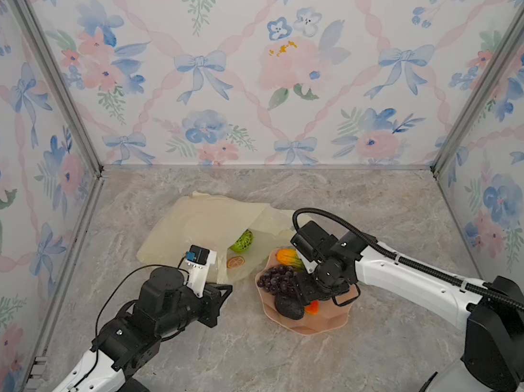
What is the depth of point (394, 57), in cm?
98.9
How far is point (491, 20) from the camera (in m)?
0.906
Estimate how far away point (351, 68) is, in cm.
101.0
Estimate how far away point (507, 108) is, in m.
0.969
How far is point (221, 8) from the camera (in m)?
0.889
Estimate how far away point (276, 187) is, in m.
1.198
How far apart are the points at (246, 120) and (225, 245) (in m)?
0.499
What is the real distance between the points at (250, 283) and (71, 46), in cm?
79.2
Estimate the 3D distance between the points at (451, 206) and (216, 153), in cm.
82.2
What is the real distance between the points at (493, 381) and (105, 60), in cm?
108.3
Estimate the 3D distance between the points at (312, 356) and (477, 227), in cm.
66.3
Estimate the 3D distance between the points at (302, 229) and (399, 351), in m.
0.429
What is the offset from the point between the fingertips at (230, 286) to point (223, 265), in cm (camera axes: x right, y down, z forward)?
-1.6, -4.4, 0.6
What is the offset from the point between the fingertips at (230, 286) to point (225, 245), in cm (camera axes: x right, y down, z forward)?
-1.4, -8.4, 4.0
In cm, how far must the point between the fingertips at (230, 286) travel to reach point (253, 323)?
18.8
